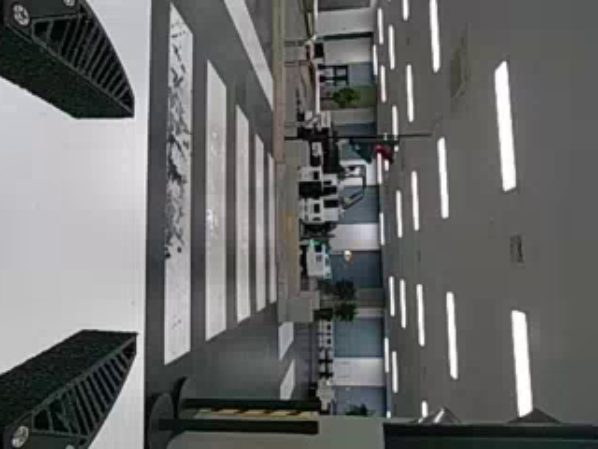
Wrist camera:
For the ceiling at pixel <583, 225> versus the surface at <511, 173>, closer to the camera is the ceiling at pixel <583, 225>.
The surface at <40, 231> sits 1.31 m from the camera.
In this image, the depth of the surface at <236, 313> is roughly 3.96 m.
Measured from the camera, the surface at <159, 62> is 2.37 m away.
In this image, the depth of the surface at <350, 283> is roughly 14.02 m.
